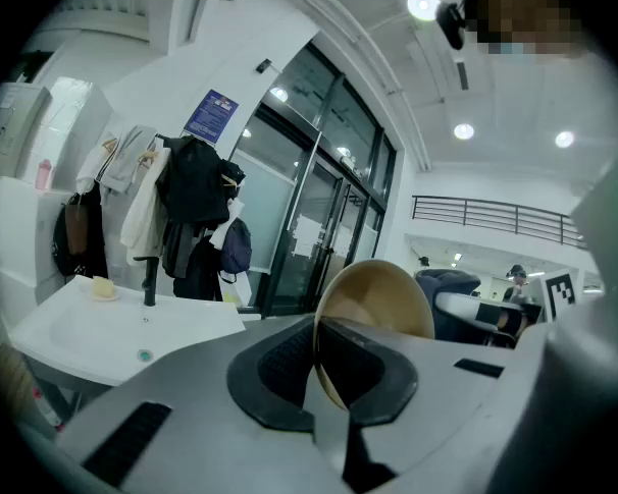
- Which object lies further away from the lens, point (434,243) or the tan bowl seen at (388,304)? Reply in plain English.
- Point (434,243) is further.
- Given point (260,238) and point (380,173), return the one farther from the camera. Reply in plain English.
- point (380,173)
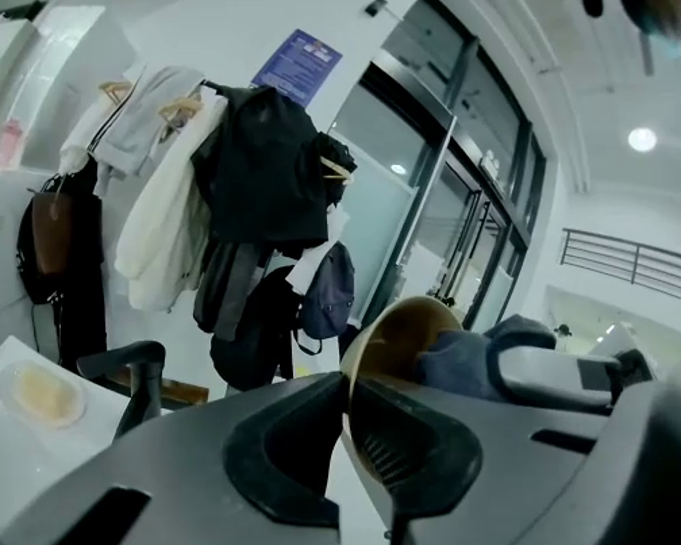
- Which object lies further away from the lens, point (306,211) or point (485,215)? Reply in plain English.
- Point (485,215) is further.
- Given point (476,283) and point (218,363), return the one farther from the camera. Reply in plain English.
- point (476,283)
